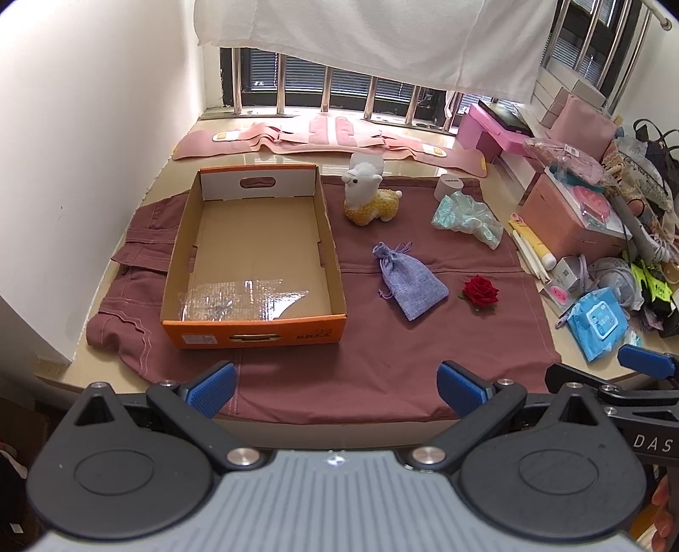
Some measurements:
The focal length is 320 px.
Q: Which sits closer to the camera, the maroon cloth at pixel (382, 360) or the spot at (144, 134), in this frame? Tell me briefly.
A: The maroon cloth at pixel (382, 360), by the look of it.
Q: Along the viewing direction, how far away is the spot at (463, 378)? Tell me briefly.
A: Approximately 113 millimetres.
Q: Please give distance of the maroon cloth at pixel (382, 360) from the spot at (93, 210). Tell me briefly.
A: approx 517 millimetres
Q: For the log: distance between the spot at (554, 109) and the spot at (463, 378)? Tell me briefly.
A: About 931 millimetres.
